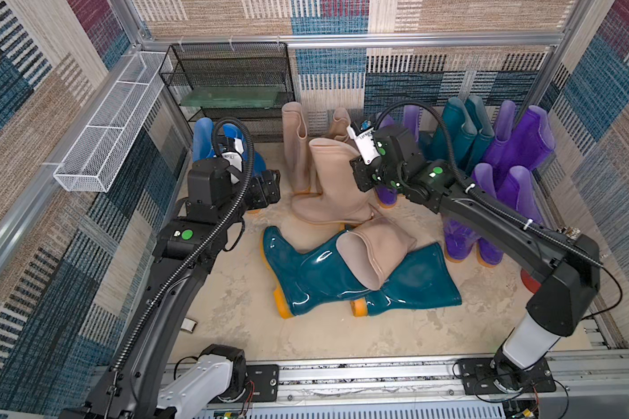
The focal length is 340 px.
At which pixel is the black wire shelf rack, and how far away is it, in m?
(253, 85), 1.112 m
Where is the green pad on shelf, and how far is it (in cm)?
(198, 96), 99.7 cm
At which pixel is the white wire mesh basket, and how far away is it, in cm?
(91, 161), 71.9 cm
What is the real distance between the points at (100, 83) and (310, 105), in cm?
58.9
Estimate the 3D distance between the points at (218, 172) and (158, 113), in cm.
69.9
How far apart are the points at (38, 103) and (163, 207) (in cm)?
51.7
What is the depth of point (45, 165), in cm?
64.3
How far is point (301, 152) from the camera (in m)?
0.909
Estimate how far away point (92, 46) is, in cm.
78.7
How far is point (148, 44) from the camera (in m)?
0.946
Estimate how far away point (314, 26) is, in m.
0.945
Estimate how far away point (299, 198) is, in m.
0.980
